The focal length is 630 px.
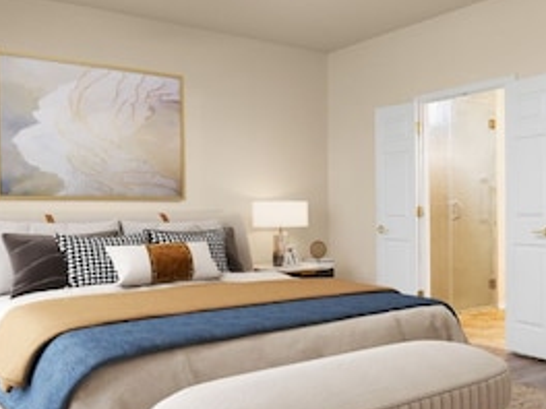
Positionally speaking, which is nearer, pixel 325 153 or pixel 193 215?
pixel 193 215

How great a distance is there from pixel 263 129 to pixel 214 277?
2078 mm

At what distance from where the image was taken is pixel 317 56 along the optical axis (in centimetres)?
619

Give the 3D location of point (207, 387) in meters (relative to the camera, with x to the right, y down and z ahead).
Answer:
(-0.20, 0.57, 1.97)

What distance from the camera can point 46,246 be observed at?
3913 mm

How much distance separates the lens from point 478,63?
15.5 ft

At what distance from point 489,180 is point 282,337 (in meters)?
4.72

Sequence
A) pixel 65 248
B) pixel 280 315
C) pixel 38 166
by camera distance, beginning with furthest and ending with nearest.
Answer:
pixel 38 166 > pixel 65 248 > pixel 280 315

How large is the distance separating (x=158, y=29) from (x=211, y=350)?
11.6 feet

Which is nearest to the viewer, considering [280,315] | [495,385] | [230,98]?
[495,385]

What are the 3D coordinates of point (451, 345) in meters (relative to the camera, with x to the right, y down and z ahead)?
(0.71, 0.56, 2.43)

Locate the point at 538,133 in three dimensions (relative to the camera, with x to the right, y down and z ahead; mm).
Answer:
(1846, -492, 4220)

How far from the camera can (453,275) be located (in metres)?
6.19

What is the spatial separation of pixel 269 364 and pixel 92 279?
178cm

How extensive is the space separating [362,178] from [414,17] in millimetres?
1534

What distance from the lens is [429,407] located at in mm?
2003

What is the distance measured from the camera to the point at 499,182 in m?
6.67

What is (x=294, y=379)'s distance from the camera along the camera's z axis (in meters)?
2.02

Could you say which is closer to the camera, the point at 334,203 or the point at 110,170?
the point at 110,170

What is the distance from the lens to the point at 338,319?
109 inches

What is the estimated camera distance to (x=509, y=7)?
448 centimetres

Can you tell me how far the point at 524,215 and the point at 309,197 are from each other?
2267 millimetres

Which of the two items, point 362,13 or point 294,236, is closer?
point 362,13
